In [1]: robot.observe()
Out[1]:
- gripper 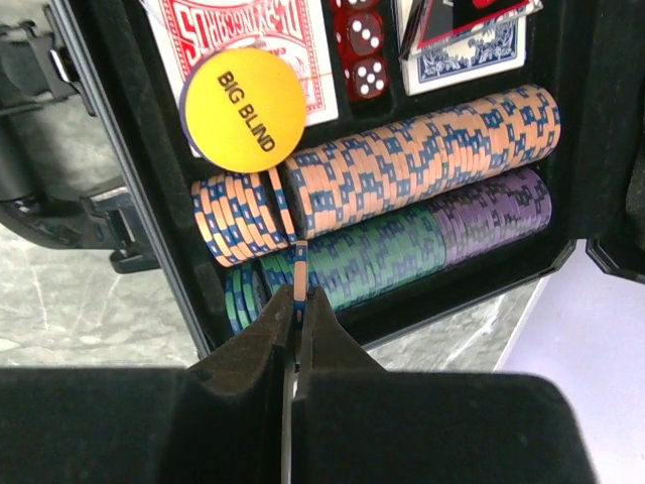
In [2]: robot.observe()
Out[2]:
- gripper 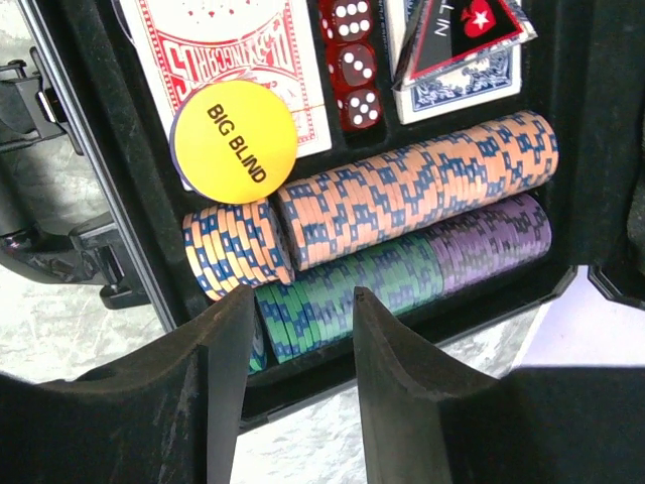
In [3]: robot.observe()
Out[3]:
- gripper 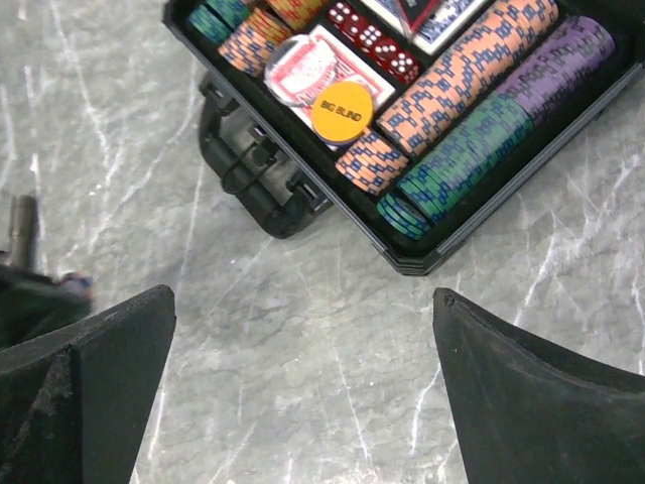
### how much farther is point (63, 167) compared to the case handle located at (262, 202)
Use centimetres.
10

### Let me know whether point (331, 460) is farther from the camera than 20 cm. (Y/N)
Y

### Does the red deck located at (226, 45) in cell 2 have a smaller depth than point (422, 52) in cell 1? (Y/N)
Y

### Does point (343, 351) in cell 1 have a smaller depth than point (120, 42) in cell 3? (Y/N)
Y

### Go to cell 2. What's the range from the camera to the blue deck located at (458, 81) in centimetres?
20

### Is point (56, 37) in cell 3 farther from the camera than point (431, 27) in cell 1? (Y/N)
Y

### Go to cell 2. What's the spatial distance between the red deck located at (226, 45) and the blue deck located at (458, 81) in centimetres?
11

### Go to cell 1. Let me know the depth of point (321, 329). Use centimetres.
10

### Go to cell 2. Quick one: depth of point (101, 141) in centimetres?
14

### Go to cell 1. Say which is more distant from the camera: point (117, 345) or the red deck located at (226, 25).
point (117, 345)

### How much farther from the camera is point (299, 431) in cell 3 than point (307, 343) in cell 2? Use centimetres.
14

